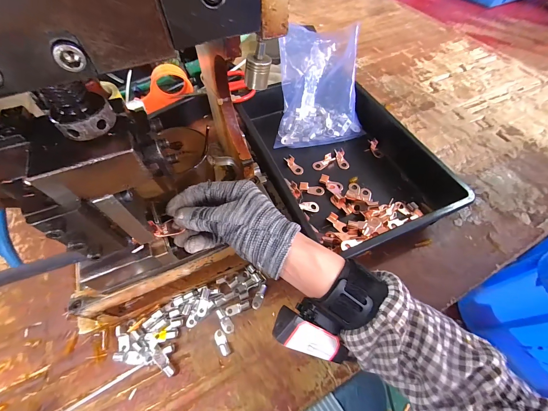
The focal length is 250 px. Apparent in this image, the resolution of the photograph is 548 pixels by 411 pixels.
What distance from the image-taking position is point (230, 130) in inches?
13.08

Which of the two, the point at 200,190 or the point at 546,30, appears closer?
the point at 200,190

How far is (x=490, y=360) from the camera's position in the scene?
18.6 cm

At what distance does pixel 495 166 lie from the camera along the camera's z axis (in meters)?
0.460

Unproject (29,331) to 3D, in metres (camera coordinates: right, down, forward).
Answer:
(-0.309, 0.160, 0.312)

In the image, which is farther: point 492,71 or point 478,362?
point 492,71

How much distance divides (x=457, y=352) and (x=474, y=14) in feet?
3.935

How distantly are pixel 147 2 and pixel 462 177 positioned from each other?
1.715 ft

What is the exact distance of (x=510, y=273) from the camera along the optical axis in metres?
0.337

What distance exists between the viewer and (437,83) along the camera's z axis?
604 millimetres

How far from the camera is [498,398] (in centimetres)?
18.3

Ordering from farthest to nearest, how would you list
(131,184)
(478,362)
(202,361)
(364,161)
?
(364,161)
(202,361)
(478,362)
(131,184)

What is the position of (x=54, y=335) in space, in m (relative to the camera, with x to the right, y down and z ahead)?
(-0.276, 0.163, 0.310)

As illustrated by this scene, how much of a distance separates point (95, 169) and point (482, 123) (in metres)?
0.691

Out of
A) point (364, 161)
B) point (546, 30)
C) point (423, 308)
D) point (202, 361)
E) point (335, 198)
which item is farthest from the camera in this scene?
point (546, 30)

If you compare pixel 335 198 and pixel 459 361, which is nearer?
pixel 459 361

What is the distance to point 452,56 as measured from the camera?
682mm

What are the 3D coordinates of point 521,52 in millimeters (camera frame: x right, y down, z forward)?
(719, -445, 716)

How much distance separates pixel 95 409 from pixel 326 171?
1.457ft

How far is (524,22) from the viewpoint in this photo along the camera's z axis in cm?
81.8

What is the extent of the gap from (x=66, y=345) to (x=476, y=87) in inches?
36.67

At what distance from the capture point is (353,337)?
211 mm

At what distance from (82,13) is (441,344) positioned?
295mm
